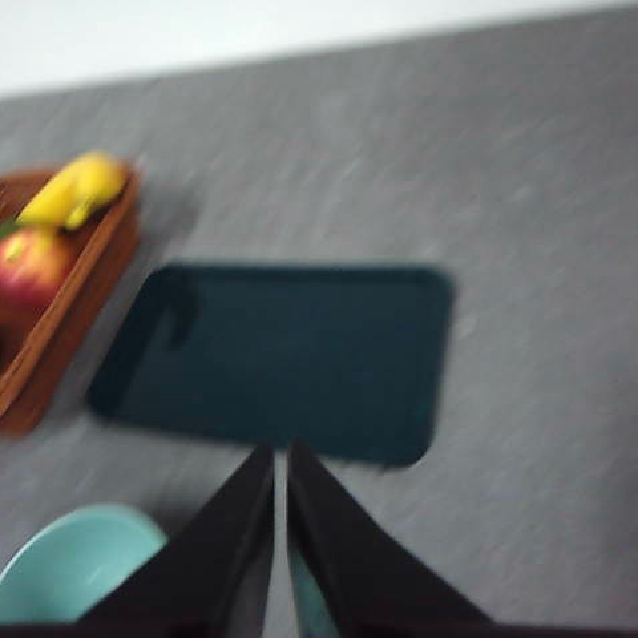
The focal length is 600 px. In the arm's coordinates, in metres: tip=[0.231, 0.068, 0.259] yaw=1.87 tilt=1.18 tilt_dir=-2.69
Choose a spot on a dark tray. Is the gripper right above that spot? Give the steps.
Dark tray: at (281, 359)
Where the gripper would land: below the image
Error right in the image ≈ -0.076 m
Error up in the image ≈ 0.221 m
Image right, in the arm's axes = (cos(yaw), sin(yaw)) = (cos(1.87), sin(1.87)) = (-0.295, 0.956)
Image up, in the arm's axes = (-sin(yaw), cos(yaw)) = (-0.956, -0.295)
Move = error right × image right + error up × image up = -0.076 × (-0.295, 0.956) + 0.221 × (-0.956, -0.295) = (-0.189, -0.138) m
Goal = tip + move = (0.231, 0.068) + (-0.189, -0.138) = (0.042, -0.070) m
Length of the move = √((-0.189)² + (-0.138)²) = 0.234 m
Lined up (within 0.02 m)? 0.234 ≥ 0.02, so no
